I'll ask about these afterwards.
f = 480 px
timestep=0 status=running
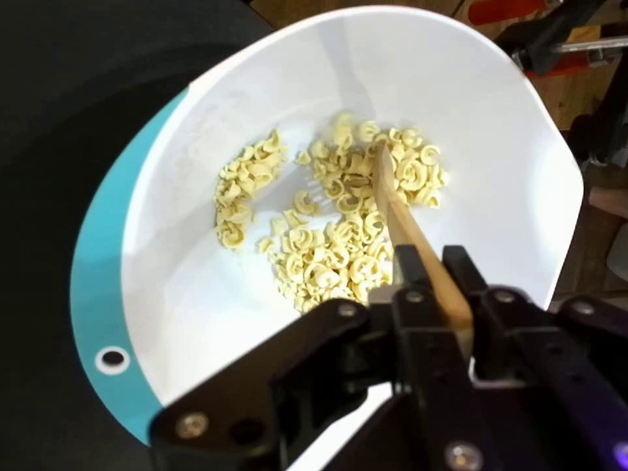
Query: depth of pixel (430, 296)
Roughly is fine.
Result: Close to 13 cm.
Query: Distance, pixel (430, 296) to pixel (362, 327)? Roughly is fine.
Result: It's about 2 cm.
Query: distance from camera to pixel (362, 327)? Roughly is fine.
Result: Depth: 12 cm.
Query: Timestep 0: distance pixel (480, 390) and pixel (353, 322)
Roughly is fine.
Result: The distance is about 3 cm.
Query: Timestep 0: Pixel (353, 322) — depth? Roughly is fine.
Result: Close to 12 cm.
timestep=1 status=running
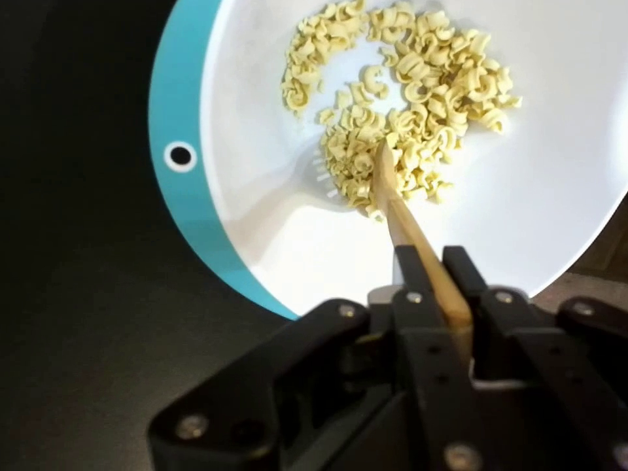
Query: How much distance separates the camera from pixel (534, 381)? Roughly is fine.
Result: About 9 cm from the camera.
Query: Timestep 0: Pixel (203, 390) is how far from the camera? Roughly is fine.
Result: The depth is 9 cm.
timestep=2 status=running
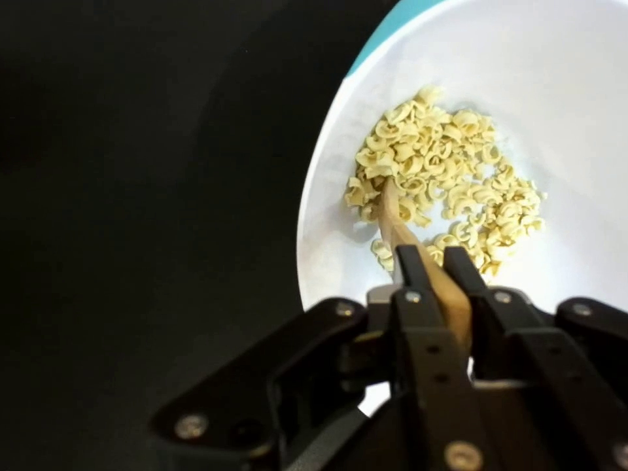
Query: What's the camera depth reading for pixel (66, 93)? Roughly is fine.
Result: It's 38 cm away.
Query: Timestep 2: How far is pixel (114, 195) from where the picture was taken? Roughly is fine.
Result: Approximately 40 cm.
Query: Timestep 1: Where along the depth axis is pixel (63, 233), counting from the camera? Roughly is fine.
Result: Pixel (63, 233) sits about 39 cm away.
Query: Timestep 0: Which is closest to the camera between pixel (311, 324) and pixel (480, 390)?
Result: That would be pixel (480, 390).
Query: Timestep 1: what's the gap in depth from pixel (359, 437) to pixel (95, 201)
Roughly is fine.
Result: Something like 30 cm.
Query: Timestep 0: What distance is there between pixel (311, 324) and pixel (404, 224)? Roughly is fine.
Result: My estimate is 8 cm.
